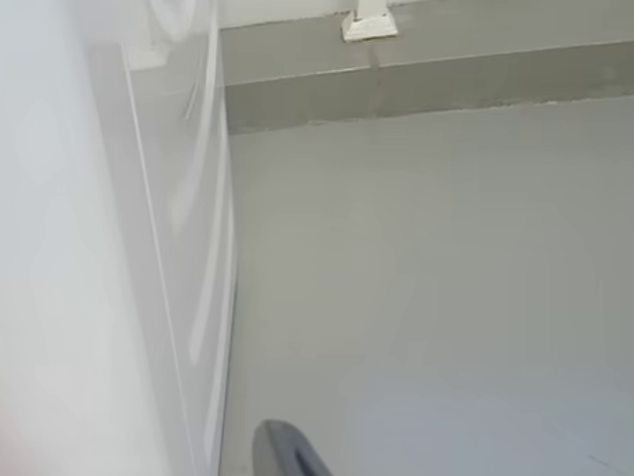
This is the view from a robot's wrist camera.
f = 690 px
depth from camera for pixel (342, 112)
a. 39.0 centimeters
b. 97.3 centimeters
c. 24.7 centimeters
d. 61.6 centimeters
b
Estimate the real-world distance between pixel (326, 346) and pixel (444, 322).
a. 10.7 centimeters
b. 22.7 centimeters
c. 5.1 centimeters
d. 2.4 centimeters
a
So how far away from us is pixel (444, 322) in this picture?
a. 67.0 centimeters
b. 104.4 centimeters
a
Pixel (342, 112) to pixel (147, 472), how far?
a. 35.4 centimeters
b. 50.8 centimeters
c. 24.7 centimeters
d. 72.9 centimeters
d
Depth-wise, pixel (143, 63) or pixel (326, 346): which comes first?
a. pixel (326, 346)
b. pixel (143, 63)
b
